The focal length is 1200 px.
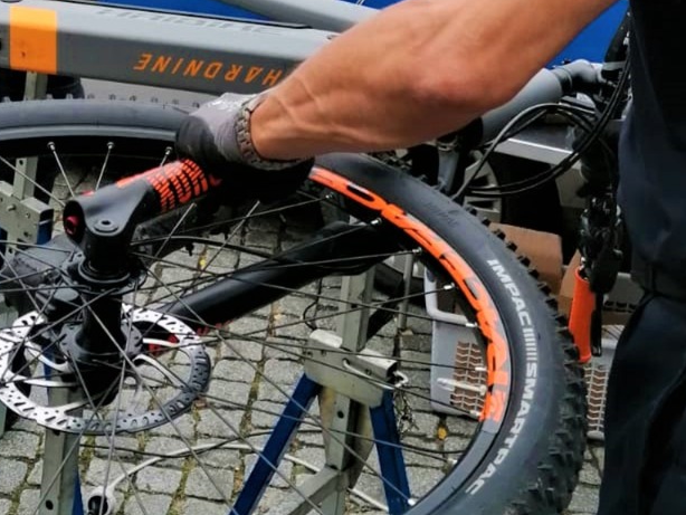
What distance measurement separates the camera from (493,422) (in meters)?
1.61

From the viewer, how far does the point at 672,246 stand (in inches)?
61.4

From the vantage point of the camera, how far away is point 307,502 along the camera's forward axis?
218cm

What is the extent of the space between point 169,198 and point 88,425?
1.22 ft

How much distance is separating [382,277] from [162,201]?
2.44 m

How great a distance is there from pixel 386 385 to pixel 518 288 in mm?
445

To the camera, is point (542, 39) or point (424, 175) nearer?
point (542, 39)

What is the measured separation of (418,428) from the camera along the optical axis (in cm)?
374

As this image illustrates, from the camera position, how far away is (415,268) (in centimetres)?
311

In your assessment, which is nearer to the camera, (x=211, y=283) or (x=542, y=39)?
(x=542, y=39)

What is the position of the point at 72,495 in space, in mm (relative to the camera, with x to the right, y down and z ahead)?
(-410, 362, 1790)

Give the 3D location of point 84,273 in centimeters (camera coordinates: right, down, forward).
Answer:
(-37, 2, 170)

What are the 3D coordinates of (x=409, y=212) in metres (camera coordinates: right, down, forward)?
(0.11, -0.07, 1.95)

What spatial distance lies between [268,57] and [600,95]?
96 centimetres

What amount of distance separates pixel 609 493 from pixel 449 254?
42 cm

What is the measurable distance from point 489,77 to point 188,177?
507 millimetres

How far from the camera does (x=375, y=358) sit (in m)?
2.21

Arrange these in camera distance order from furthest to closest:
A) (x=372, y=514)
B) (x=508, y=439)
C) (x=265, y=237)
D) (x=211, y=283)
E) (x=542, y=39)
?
1. (x=265, y=237)
2. (x=372, y=514)
3. (x=211, y=283)
4. (x=508, y=439)
5. (x=542, y=39)

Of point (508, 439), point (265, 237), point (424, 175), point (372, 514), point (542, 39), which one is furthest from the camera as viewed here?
point (265, 237)

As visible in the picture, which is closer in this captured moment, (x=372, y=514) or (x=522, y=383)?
(x=522, y=383)

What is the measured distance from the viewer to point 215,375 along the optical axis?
3.87 m

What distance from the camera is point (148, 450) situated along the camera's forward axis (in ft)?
11.4

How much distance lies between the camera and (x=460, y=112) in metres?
1.34
